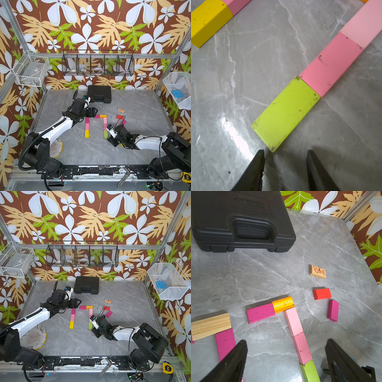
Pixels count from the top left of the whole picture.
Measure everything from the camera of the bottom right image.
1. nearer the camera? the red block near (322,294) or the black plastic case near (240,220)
the black plastic case
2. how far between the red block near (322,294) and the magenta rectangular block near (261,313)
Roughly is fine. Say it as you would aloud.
twenty centimetres
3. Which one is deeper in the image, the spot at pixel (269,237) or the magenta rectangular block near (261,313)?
the spot at pixel (269,237)
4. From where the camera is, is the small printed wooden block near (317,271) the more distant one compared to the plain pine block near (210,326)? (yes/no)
yes
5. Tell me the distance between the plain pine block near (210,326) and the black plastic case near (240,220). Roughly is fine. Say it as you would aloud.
twenty-one centimetres
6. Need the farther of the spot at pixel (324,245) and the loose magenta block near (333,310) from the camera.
the spot at pixel (324,245)
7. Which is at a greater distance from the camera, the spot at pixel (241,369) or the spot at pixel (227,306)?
the spot at pixel (227,306)
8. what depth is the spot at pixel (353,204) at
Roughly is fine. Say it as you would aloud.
sixty centimetres
